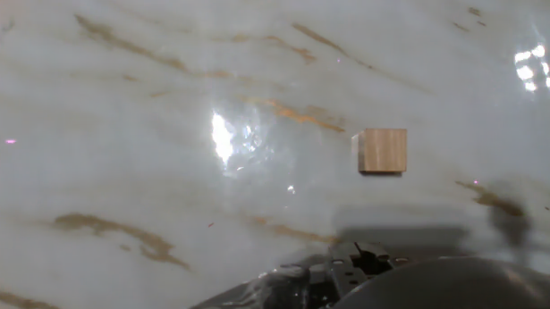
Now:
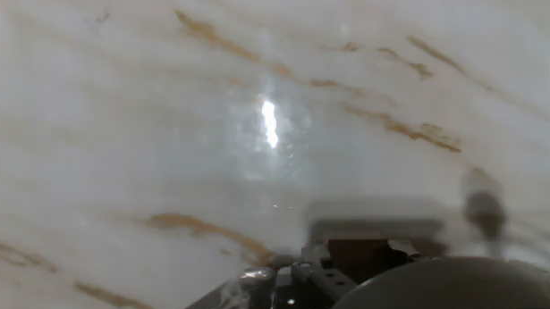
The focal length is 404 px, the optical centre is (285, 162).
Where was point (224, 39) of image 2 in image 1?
[120, 39]
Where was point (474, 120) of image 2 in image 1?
[359, 98]
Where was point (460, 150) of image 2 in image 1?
[344, 130]
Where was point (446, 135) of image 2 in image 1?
[334, 114]
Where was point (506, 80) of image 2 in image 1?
[387, 59]
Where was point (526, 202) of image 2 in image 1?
[413, 171]
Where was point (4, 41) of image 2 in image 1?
out of view
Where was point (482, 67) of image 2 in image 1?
[363, 48]
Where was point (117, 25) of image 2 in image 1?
[21, 34]
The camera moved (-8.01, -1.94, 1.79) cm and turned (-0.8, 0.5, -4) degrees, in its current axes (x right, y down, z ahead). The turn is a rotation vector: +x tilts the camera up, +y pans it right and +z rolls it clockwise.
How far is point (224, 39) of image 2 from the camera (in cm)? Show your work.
Match in image 1: (120, 39)
Lens distortion: small
With the camera's turn undone = (120, 39) rotated by (0.8, -0.5, 4) degrees = (124, 21)
Shift in x = 124 - 224 = -100 px
Pixels from centre = 124 - 285 = -161 px
Depth = (focal length * move right - pixels from centre * move ahead) / shift = (404 * (-8.01) - (-161) * 1.79) / (-100) = (-3236.04 - (-288.19)) / (-100) = -2947.85 / (-100) = 29.5 cm
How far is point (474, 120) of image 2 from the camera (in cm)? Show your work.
Match in image 1: (359, 98)
Lens distortion: small
With the camera's turn undone = (359, 98) rotated by (0.8, -0.5, 4) degrees = (360, 98)
Shift in x = 360 - 474 = -114 px
Pixels from centre = 360 - 285 = 75 px
Depth = (focal length * move right - pixels from centre * move ahead) / shift = (404 * (-8.01) - 75 * 1.79) / (-114) = (-3236.04 - 134.25) / (-114) = -3370.29 / (-114) = 29.6 cm
